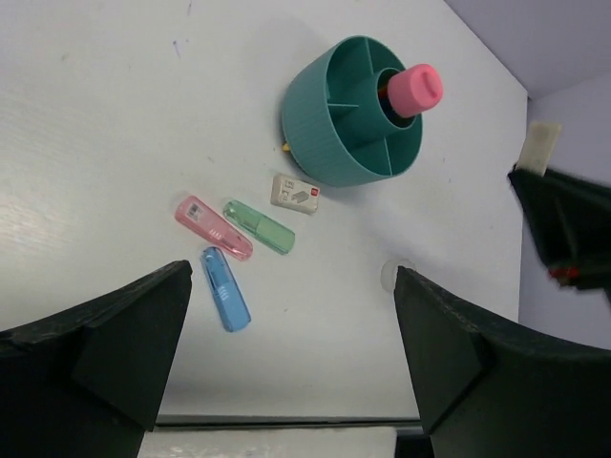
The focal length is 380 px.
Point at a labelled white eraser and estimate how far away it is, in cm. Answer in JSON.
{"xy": [296, 195], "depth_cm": 41.1}
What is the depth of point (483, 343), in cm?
7.6
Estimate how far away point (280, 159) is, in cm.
42.2
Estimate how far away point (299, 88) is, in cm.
37.7
